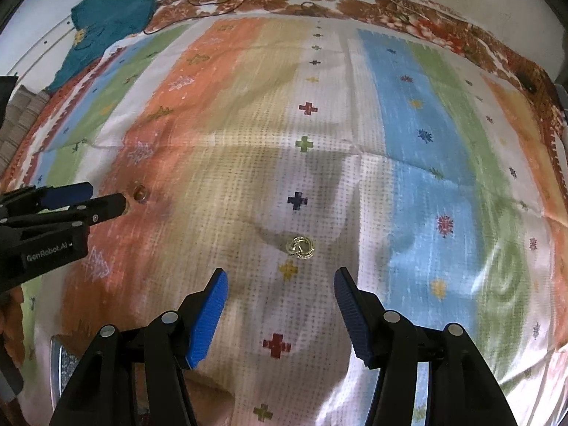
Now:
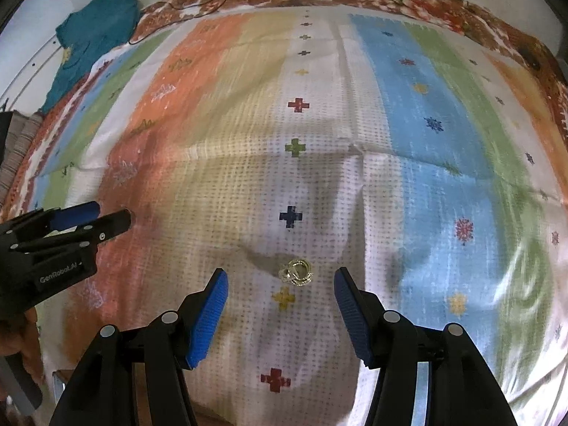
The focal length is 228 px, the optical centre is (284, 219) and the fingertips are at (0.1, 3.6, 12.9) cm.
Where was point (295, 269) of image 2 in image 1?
[299, 245]
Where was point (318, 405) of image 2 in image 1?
[315, 370]
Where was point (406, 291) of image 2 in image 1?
[393, 271]
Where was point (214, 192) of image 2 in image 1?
[230, 175]
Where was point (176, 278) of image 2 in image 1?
[188, 249]
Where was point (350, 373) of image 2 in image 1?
[345, 338]
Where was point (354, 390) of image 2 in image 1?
[348, 355]
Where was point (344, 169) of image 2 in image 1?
[345, 165]
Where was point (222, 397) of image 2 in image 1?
[223, 364]
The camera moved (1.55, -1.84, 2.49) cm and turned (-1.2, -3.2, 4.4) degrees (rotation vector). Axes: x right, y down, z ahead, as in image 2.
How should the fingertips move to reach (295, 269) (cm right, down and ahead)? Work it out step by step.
Match in image 1: (299, 245)
Lens distortion: small
Corrected for the turn = (299, 245) rotated by (1.2, 3.2, -4.4) degrees = (314, 239)
Disparity in y = 239 - 269 = -30 px
Pixels from centre = 239 - 219 = 20 px
Depth = (focal length * move down - pixels from centre * move ahead) / disparity = (228 * (-1.84) - 20 * 2.49) / (-30) = (-419.52 - 49.8) / (-30) = -469.32 / (-30) = 15.6 cm
Right of the camera: about 0.8 cm
Down from the camera: about 3.6 cm
Offset = (right, down, depth) - fingertips = (0.8, 3.6, 15.6) - (0.1, 3.6, 12.9) = (0.7, 0.0, 2.7) cm
Between the fingers? no
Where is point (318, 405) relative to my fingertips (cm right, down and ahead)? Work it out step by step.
Match in image 1: (315, 370)
Lens distortion: too large to triangulate
Estimated depth: about 11.0 cm
Right of the camera: about 2.2 cm
Down from the camera: about 12.1 cm
Offset = (right, down, depth) - fingertips = (2.2, 12.1, 11.0) - (0.1, 3.6, 12.9) = (2.1, 8.5, -1.9) cm
Between the fingers? no
